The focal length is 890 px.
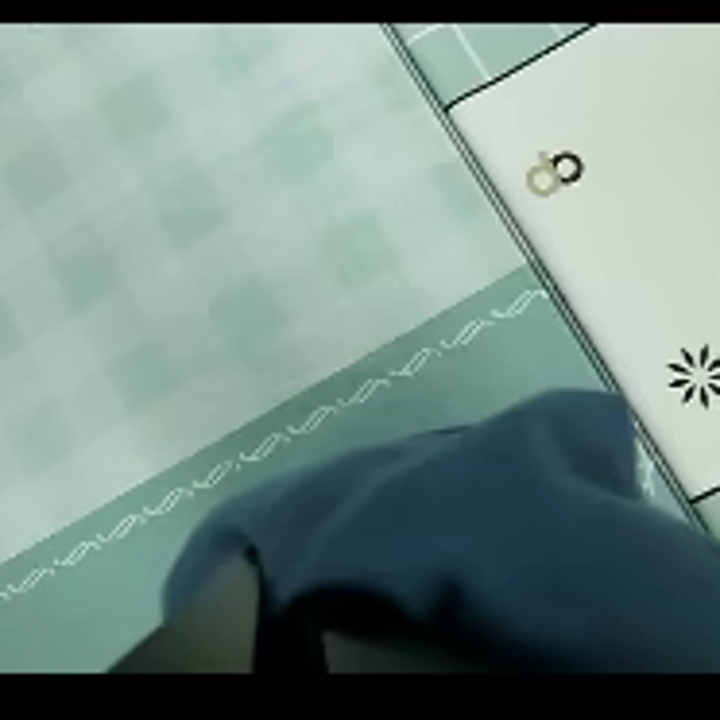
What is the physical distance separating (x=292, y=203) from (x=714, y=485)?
30.2 centimetres

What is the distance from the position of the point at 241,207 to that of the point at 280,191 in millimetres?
27

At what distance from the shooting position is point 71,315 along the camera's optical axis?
1.879 ft

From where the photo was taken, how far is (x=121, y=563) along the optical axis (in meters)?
0.546

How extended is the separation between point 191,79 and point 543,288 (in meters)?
0.268

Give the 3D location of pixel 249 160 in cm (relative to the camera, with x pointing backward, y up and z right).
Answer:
(-58.0, 13.0, -7.2)

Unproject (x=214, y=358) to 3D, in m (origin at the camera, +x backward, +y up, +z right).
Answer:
(-0.561, 0.001, -0.093)

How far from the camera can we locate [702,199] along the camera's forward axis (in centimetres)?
55.0

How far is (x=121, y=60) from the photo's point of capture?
0.599m

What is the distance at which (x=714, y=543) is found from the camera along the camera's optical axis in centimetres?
48.4

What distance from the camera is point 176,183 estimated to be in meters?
0.581

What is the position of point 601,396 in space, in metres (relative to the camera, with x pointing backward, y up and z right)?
(-0.536, -0.022, 0.141)

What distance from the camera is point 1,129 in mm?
598

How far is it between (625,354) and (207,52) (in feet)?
1.086

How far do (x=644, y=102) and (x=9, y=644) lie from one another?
1.702 ft

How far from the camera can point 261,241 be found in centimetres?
57.1

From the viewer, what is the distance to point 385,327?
1.821 ft

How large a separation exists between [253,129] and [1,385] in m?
0.236
